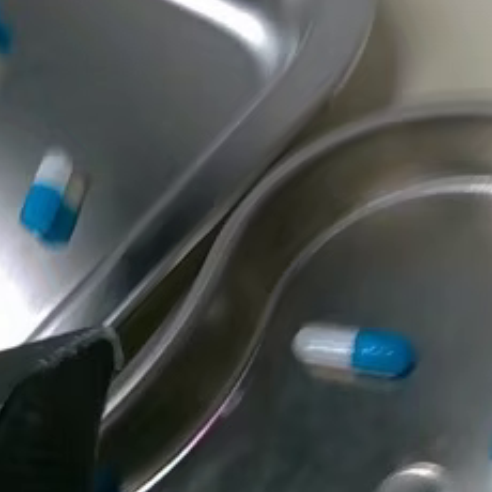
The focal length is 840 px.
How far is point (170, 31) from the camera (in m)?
0.21
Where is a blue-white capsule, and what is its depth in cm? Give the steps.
Position in the image: (364, 351)
Opposite edges: (294, 344), (415, 357)
Span in pixels = √((415 − 294)² + (357 − 344)²) = 122 px
Real span ≈ 2.4 cm
Distance from the camera = focal length × real span / span in pixels = 840 × 2.4 / 122 = 16.5 cm
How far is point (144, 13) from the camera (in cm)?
21.8
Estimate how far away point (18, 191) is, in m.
0.20
